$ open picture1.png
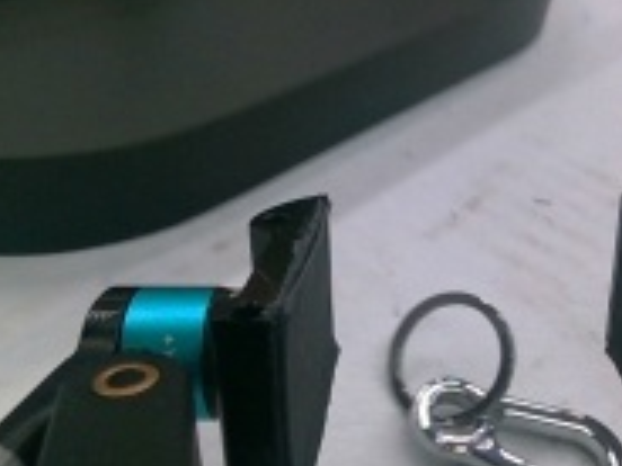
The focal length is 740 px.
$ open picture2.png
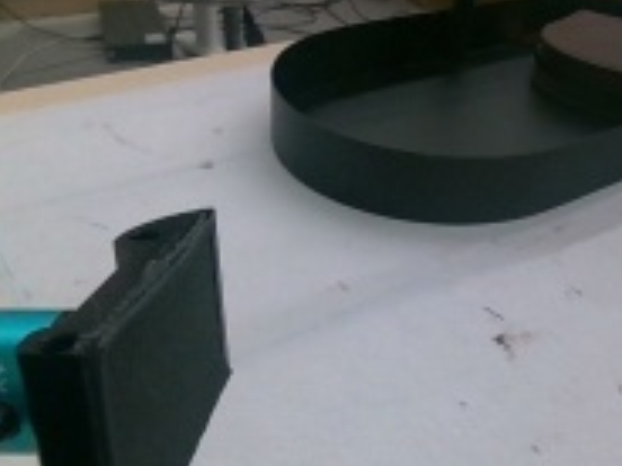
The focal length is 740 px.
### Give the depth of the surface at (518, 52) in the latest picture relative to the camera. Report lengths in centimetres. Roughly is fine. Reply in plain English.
45 centimeters, roughly.

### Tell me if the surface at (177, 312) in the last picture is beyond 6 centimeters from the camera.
yes

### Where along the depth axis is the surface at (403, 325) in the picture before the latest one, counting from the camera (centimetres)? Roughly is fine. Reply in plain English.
Looks like 18 centimeters.

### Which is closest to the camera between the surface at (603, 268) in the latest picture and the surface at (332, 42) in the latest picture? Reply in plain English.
The surface at (603, 268) in the latest picture, by the look of it.

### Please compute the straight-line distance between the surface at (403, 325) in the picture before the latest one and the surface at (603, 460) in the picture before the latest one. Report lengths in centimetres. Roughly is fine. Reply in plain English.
Around 6 centimeters, point to point.

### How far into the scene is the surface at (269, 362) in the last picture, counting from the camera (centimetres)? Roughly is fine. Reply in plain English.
The depth is 22 centimeters.

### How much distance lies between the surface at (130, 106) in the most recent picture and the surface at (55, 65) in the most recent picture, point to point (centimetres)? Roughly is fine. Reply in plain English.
They're about 187 centimeters apart.

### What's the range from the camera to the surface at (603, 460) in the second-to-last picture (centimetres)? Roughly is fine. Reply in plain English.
Around 15 centimeters.

